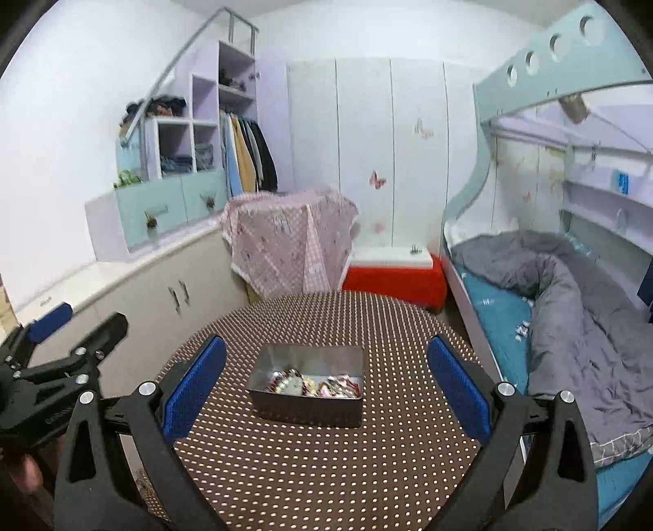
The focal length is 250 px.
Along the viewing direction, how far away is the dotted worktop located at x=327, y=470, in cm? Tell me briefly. Roughly 21.6 centimetres.
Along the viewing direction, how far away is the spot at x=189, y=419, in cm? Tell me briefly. Roughly 6.7 centimetres.
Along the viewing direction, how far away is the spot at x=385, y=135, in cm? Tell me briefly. Roughly 153.8 centimetres.
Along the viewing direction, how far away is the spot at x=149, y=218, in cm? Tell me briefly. Roughly 83.2 centimetres.
